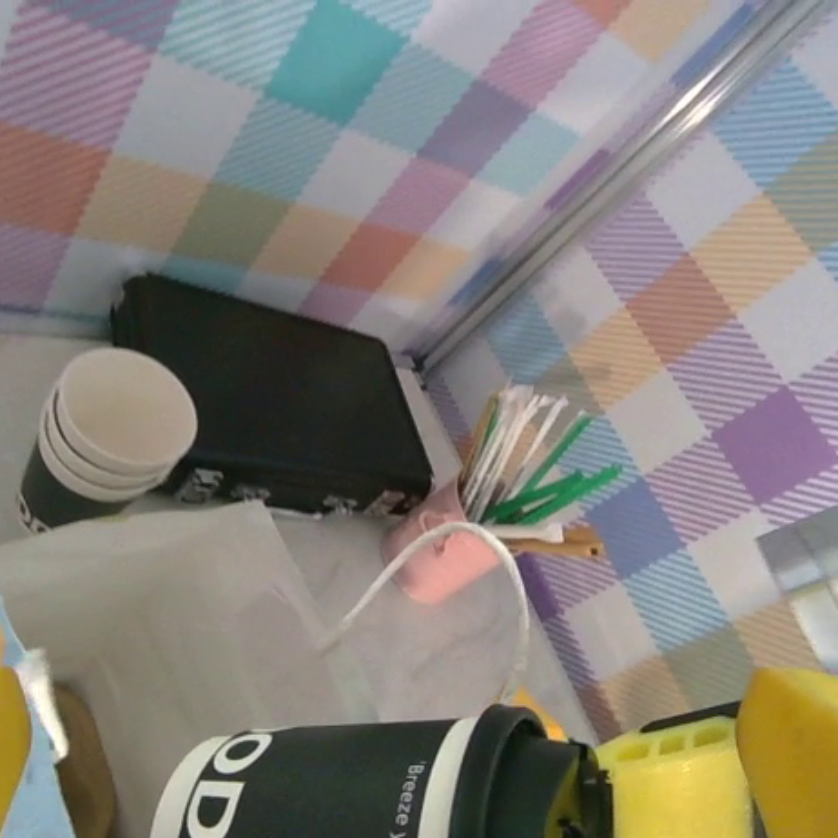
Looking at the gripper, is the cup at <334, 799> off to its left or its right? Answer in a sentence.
The answer is left.
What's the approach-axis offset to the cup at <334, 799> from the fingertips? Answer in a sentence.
I'd say 61 mm.
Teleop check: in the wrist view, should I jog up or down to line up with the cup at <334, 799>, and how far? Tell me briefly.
Roughly 98 mm down.
